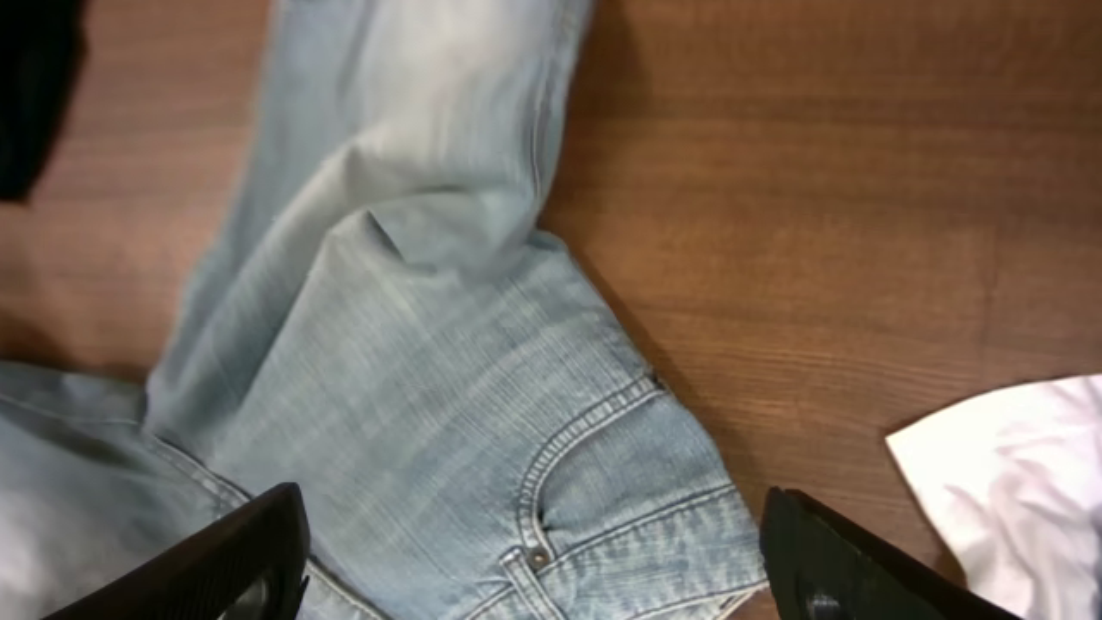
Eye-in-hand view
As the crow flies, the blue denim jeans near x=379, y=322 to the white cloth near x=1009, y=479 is 30.4 centimeters.
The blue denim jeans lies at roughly 30.7 centimeters from the camera.
